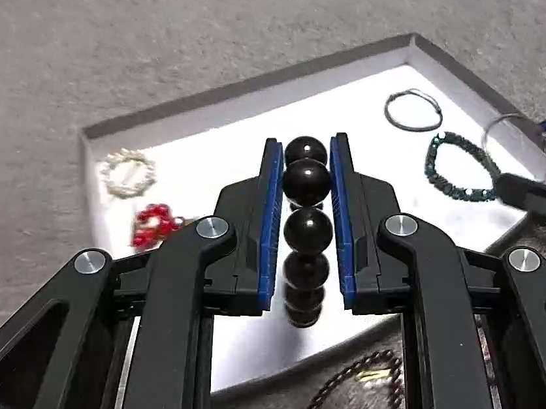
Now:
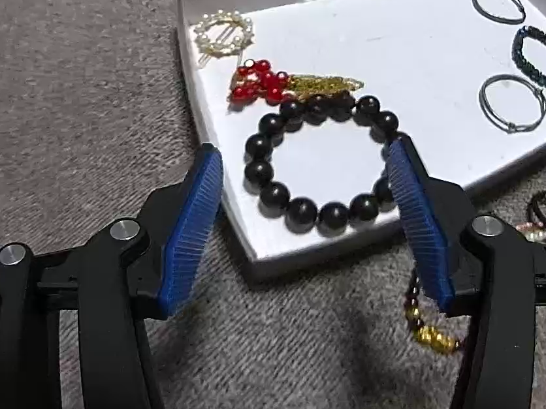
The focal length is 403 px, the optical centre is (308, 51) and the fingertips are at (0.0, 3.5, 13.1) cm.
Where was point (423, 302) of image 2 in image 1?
out of view
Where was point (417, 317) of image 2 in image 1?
out of view
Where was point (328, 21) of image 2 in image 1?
[231, 150]
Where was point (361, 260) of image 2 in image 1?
[257, 400]
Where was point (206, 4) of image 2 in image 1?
[110, 144]
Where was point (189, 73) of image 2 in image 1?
[90, 226]
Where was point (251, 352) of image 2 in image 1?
out of view
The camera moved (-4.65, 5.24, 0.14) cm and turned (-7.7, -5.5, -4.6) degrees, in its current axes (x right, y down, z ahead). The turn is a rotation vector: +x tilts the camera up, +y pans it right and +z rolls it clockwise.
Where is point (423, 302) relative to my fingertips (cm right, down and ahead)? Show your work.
In image 1: out of view, so can't triangulate
Depth by eye ≈ 14.6 cm
Right of the camera ≈ 5.0 cm
Down from the camera ≈ 10.9 cm
From the fingertips = (right, down, depth) − fingertips = (5.0, 10.9, 14.6) − (0.0, 3.5, 13.1) = (5.0, 7.4, 1.5) cm
If I closed now, would that point be between the fingertips? no
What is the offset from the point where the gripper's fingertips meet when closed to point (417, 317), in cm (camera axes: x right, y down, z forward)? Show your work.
In image 1: out of view, so can't triangulate
Depth by eye ≈ 13.9 cm
Right of the camera ≈ 4.6 cm
Down from the camera ≈ 11.3 cm
From the fingertips = (right, down, depth) − fingertips = (4.6, 11.3, 13.9) − (0.0, 3.5, 13.1) = (4.6, 7.8, 0.8) cm
If I closed now, would that point be between the fingertips? no
